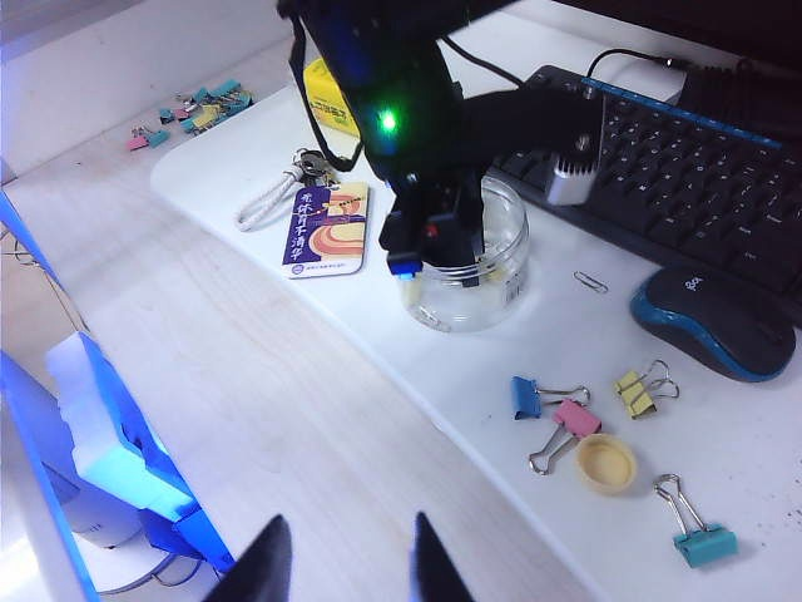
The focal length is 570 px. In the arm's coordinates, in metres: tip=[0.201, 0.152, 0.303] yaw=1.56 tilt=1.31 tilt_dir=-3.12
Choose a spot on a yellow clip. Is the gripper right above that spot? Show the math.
Yellow clip: at (637, 393)
Spot straight below the gripper: below the image
Offset right in the image ≈ 0.122 m
Offset up in the image ≈ 0.163 m
Image right, in the arm's axes = (cos(yaw), sin(yaw)) = (cos(1.56), sin(1.56)) = (0.011, 1.000)
Image up, in the arm's axes = (-sin(yaw), cos(yaw)) = (-1.000, 0.011)
Move = offset right * image right + offset up * image up = 0.122 * (0.011, 1.000) + 0.163 * (-1.000, 0.011) = (-0.162, 0.124) m
Goal = tip + move = (0.201, 0.152) + (-0.162, 0.124) = (0.039, 0.276) m
Distance to move = sqrt((-0.162)^2 + 0.124^2) = 0.204 m
Lined up (within 0.02 m)? 0.204 >= 0.02, so no
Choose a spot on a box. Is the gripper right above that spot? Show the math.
Box: at (474, 272)
Spot straight below the gripper: below the image
Offset right in the image ≈ 0.029 m
Offset up in the image ≈ 0.219 m
Image right, in the arm's axes = (cos(yaw), sin(yaw)) = (cos(1.56), sin(1.56)) = (0.011, 1.000)
Image up, in the arm's axes = (-sin(yaw), cos(yaw)) = (-1.000, 0.011)
Move = offset right * image right + offset up * image up = 0.029 * (0.011, 1.000) + 0.219 * (-1.000, 0.011) = (-0.219, 0.031) m
Goal = tip + move = (0.201, 0.152) + (-0.219, 0.031) = (-0.018, 0.183) m
Distance to move = sqrt((-0.219)^2 + 0.031^2) = 0.221 m
Lined up (within 0.02 m)? 0.221 >= 0.02, so no
